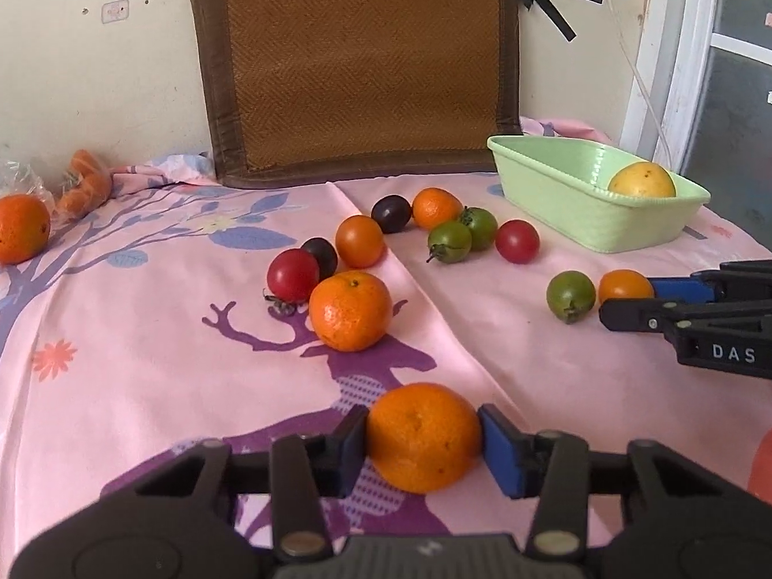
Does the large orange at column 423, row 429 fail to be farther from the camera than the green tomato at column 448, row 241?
yes
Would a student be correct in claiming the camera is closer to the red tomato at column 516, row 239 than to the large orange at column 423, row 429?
no
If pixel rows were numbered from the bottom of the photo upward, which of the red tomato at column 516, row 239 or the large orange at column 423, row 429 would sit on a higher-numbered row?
the red tomato
